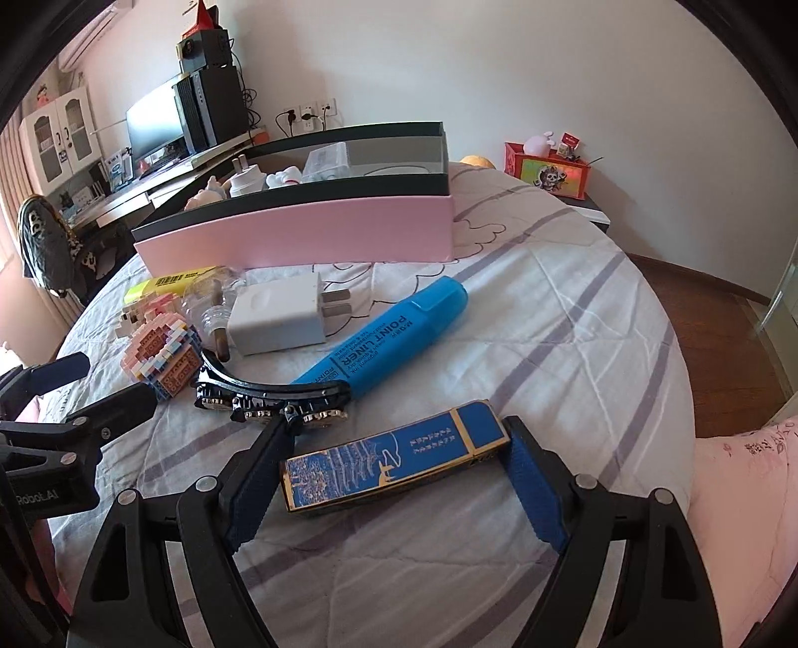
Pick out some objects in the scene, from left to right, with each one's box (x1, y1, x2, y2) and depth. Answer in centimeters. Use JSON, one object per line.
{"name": "colorful block toy", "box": [121, 304, 201, 400], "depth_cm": 13.0}
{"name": "yellow highlighter", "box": [124, 266, 217, 305], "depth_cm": 19.2}
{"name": "pink storage box", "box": [135, 195, 455, 277], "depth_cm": 17.6}
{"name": "clear plastic container", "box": [183, 267, 246, 362], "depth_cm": 17.2}
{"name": "black hair clip", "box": [194, 349, 351, 427], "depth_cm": 11.1}
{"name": "white power adapter", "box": [227, 273, 352, 355], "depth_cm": 14.2}
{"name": "blue highlighter", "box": [294, 277, 468, 398], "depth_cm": 12.7}
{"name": "clear plastic container", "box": [302, 142, 352, 183], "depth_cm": 18.1}
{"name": "red toy box", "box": [505, 143, 591, 200], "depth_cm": 93.4}

